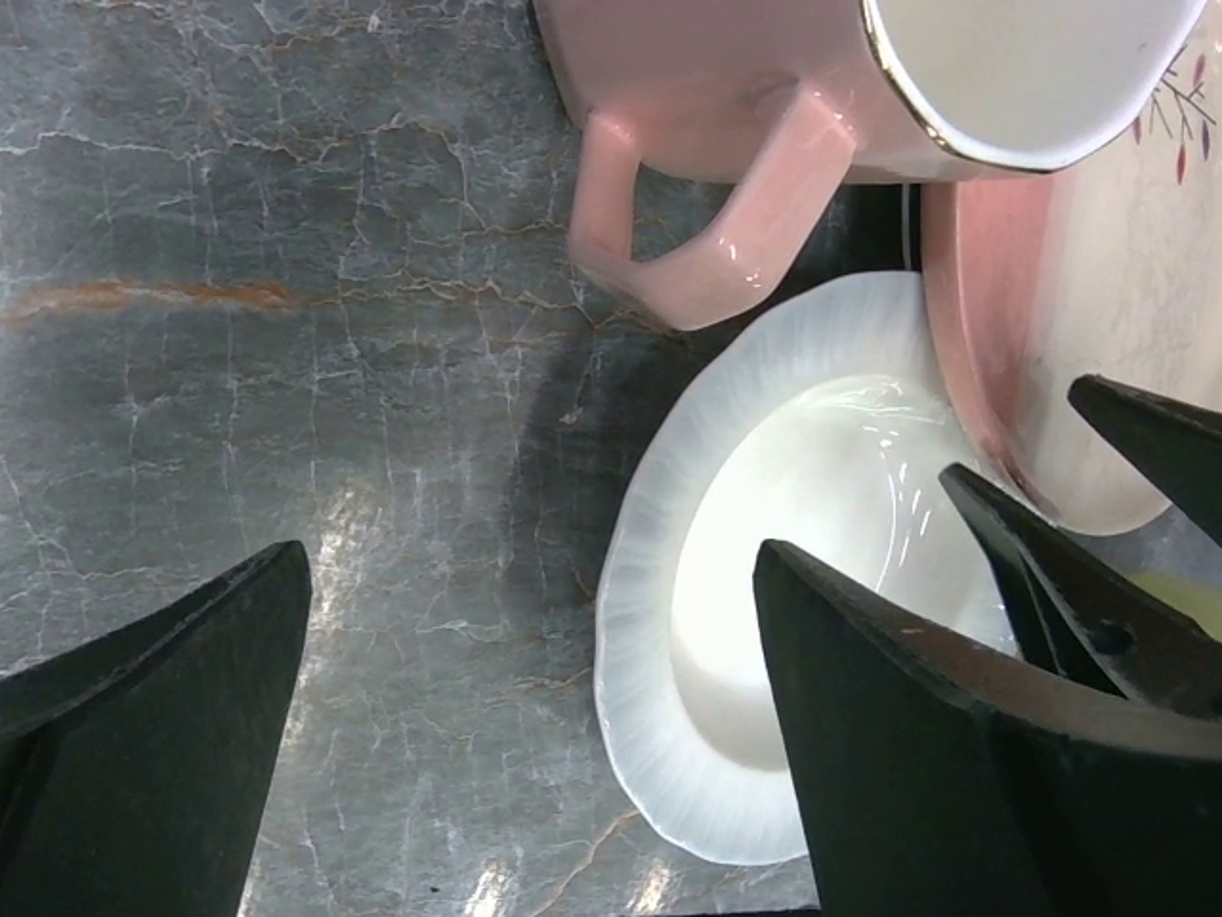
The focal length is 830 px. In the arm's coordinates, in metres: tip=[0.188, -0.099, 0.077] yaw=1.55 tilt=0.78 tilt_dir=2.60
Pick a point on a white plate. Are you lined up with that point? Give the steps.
White plate: at (728, 593)
Going straight down, the gripper lands at: (410, 477)
Offset right in the picture ≈ 0.098 m
Offset up in the picture ≈ -0.047 m
Picture right, in the arm's axes = (cos(yaw), sin(yaw)) = (cos(1.55), sin(1.55)) = (0.021, 1.000)
Picture up, in the arm's axes = (-sin(yaw), cos(yaw)) = (-1.000, 0.021)
Move = offset right * picture right + offset up * picture up = 0.098 * (0.021, 1.000) + (-0.047) * (-1.000, 0.021) = (0.049, 0.097) m
Target = tip + move = (0.188, -0.099) + (0.049, 0.097) = (0.237, -0.002) m
Length of the move = sqrt(0.049^2 + 0.097^2) = 0.109 m
Lined up (within 0.02 m)? 0.109 >= 0.02, so no
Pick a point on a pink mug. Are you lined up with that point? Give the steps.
Pink mug: at (751, 96)
Going straight down, the gripper lands at: (410, 477)
Offset right in the picture ≈ 0.031 m
Offset up in the picture ≈ 0.079 m
Picture right, in the arm's axes = (cos(yaw), sin(yaw)) = (cos(1.55), sin(1.55)) = (0.021, 1.000)
Picture up, in the arm's axes = (-sin(yaw), cos(yaw)) = (-1.000, 0.021)
Move = offset right * picture right + offset up * picture up = 0.031 * (0.021, 1.000) + 0.079 * (-1.000, 0.021) = (-0.078, 0.033) m
Target = tip + move = (0.188, -0.099) + (-0.078, 0.033) = (0.110, -0.066) m
Length of the move = sqrt((-0.078)^2 + 0.033^2) = 0.085 m
Lined up (within 0.02 m)? 0.085 >= 0.02, so no
